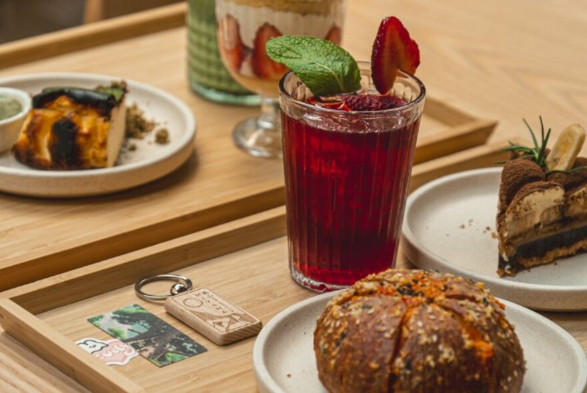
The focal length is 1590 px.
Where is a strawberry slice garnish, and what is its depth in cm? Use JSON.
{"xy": [392, 54], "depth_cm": 85.9}
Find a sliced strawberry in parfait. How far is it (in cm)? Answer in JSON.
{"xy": [232, 43], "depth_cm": 103.3}
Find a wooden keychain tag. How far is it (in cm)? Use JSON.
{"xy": [213, 316], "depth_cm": 83.8}
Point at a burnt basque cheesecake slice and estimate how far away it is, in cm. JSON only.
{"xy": [73, 128], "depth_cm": 97.9}
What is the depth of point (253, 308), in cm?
86.4
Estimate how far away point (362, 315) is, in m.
0.759
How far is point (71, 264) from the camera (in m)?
0.894
